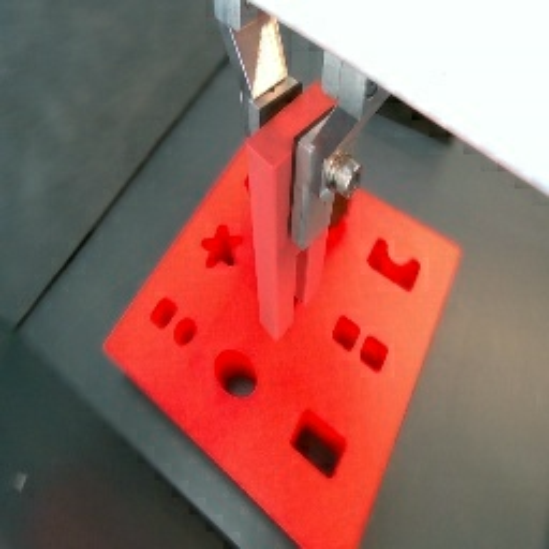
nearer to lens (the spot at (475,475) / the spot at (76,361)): spot at (475,475)
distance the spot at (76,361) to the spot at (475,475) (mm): 376
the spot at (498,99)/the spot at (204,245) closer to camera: spot at (498,99)
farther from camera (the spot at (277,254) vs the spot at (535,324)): spot at (535,324)
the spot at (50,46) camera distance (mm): 370
